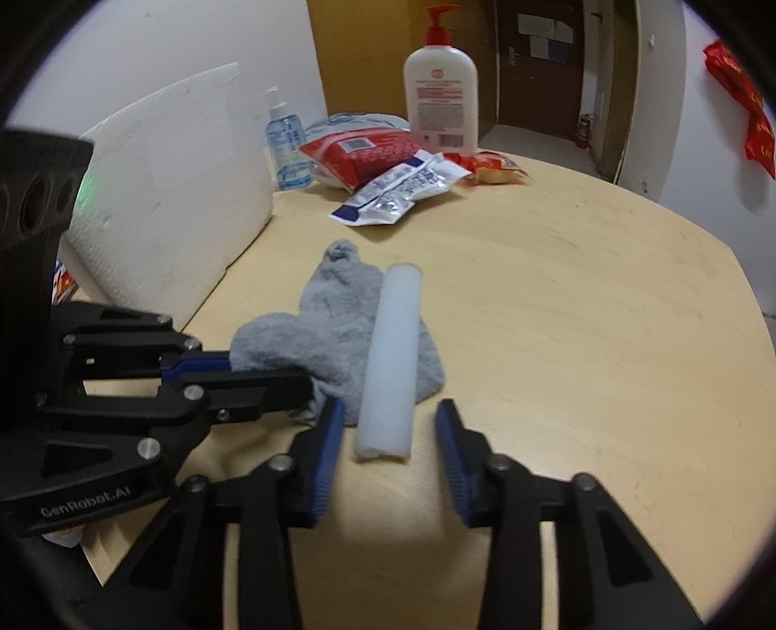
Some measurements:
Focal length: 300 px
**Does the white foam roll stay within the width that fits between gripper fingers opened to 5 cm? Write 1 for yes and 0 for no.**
1

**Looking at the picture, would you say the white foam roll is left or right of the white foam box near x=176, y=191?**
right

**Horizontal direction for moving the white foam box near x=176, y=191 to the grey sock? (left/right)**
right

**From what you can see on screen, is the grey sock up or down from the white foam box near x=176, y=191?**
down

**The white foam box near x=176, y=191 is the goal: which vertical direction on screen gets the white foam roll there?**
up

